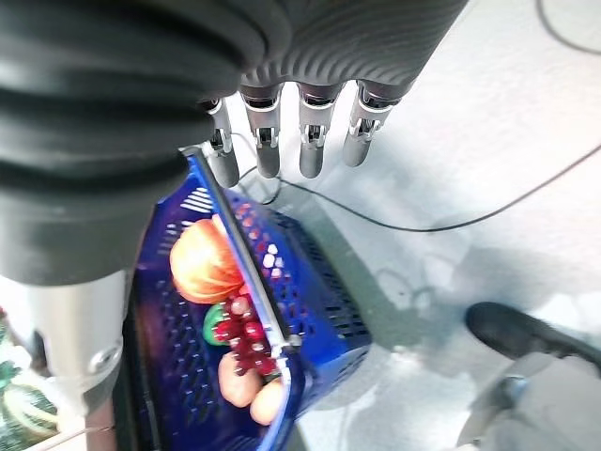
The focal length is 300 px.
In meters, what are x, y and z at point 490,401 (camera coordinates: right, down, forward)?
(0.146, 0.114, 0.213)

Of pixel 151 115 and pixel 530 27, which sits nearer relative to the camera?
pixel 151 115

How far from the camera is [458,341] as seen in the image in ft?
1.795

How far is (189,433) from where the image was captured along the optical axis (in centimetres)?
46.9

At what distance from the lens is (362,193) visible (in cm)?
70.1

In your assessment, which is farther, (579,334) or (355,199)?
(355,199)

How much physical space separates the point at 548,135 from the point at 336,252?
0.440 m

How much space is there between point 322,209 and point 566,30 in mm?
560

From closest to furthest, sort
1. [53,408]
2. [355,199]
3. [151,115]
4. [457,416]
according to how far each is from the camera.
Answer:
[151,115], [53,408], [457,416], [355,199]

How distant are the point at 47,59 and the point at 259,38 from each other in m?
0.037

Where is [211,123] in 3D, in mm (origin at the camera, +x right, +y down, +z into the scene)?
(-17, -27, 69)

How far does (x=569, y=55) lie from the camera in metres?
0.517

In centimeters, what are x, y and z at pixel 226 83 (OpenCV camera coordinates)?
(-1.2, -3.3, 6.3)

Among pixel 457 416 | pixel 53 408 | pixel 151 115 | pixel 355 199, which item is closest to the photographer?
pixel 151 115

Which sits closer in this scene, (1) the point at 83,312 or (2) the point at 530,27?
(1) the point at 83,312

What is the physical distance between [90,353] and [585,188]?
2.205 ft

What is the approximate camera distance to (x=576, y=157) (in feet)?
1.598

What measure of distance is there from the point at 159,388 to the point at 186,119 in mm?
535

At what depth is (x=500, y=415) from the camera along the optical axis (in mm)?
199

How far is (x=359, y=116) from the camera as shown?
148 millimetres

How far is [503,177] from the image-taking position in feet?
1.778

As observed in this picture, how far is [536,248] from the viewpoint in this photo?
19.75 inches

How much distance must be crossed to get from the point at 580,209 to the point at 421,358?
1.188ft
